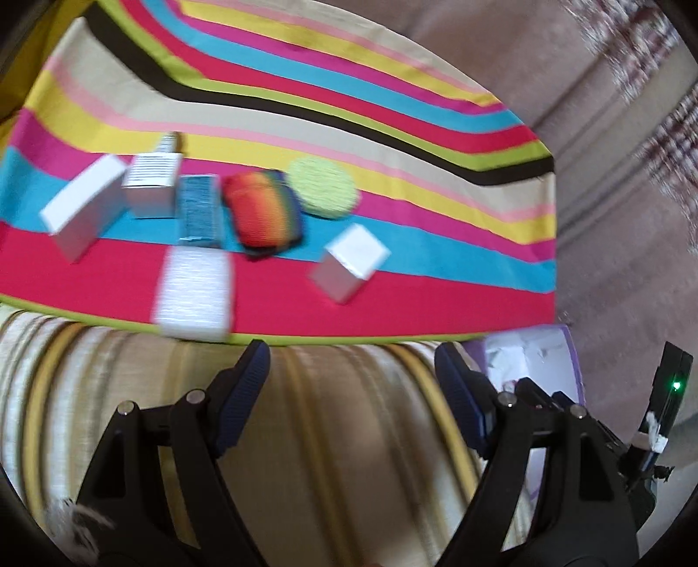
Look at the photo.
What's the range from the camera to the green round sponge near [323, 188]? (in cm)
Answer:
25.2 cm from the camera.
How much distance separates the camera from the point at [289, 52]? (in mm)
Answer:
Its depth is about 382 mm.
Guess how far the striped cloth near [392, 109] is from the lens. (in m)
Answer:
It's 0.470 m away.
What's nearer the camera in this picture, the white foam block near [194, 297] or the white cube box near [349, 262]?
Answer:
The white foam block is in front.
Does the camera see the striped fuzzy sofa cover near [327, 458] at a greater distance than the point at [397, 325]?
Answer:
no
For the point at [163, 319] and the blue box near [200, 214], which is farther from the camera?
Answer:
I think the blue box near [200, 214].
